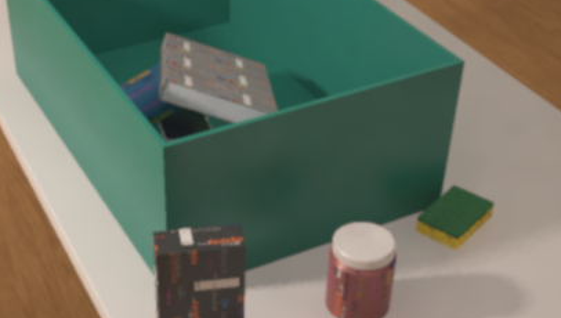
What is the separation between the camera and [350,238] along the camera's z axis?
1.12 m

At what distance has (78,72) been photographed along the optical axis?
126.4 cm

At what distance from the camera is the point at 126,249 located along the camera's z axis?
124.4 cm

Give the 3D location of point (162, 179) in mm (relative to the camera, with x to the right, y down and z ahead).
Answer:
(-130, 22, 1078)

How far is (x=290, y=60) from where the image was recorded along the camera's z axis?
1.59 meters

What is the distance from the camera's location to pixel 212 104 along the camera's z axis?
4.127ft

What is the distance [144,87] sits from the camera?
1.41 m

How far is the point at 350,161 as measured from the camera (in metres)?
1.21

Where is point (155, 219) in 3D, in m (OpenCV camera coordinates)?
(-0.145, 0.070, 1.139)

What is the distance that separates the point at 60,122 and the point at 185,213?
0.39 metres

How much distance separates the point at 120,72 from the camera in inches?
63.01

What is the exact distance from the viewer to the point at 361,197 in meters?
1.26

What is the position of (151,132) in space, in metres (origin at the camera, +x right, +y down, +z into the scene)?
(-0.141, -0.030, 1.072)
